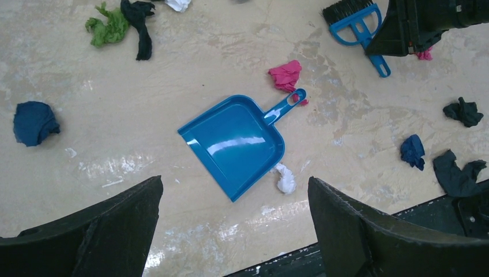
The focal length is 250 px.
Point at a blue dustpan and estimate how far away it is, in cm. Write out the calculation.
Position in the image: (233, 138)
Opposite edges: (205, 166), (303, 90)
Span in pixels = √((303 - 205)² + (166 - 90)²) = 124 px
Real span ≈ 18.3 cm
Depth = focal length × real span / span in pixels = 250 × 18.3 / 124 = 36.9 cm
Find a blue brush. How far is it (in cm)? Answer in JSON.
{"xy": [345, 14], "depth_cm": 42.1}
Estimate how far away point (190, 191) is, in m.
0.342
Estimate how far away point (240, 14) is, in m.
0.391
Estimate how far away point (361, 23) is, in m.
0.433
